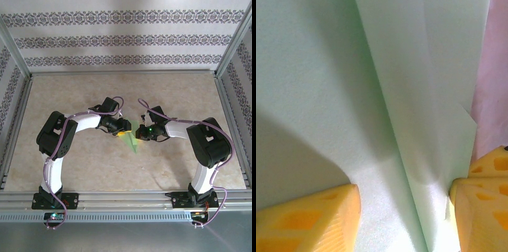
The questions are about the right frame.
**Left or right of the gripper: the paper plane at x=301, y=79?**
The answer is left.

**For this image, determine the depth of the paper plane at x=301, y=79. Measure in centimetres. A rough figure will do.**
Its depth is about 7 cm.

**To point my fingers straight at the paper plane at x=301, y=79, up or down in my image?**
Move the hand up.

